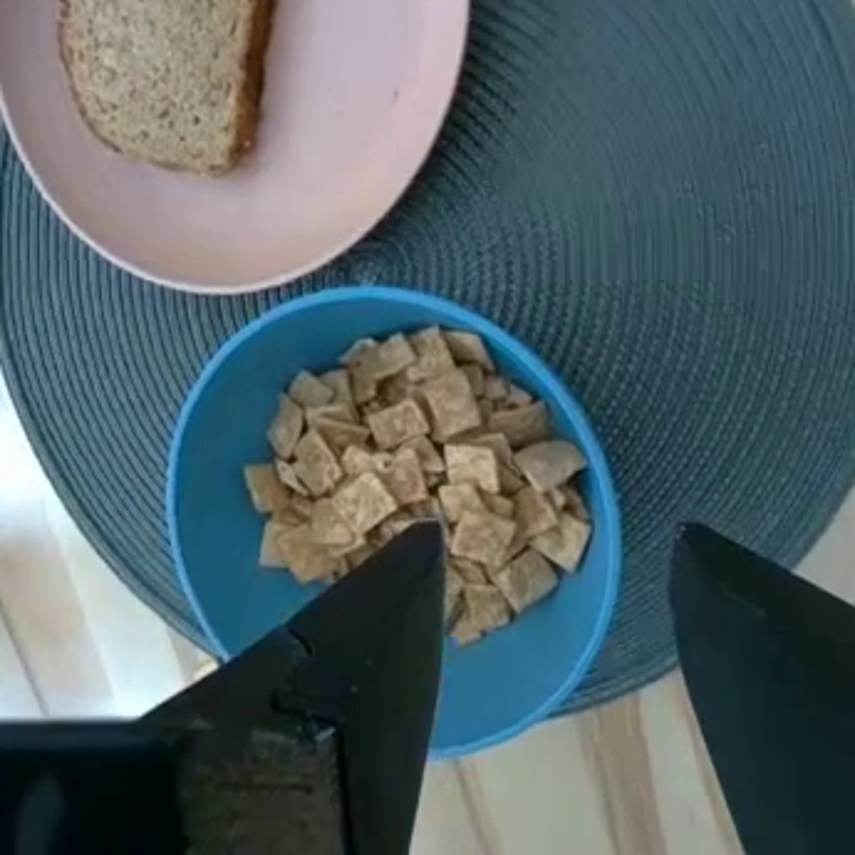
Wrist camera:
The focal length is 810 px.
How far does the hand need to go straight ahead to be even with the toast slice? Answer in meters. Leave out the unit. 0.223
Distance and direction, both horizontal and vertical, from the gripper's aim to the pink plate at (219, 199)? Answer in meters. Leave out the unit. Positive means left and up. (+0.114, +0.029)
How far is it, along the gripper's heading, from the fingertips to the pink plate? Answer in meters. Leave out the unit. 0.224
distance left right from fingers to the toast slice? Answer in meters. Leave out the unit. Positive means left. +0.130
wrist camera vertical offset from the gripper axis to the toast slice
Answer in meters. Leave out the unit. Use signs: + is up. +0.078
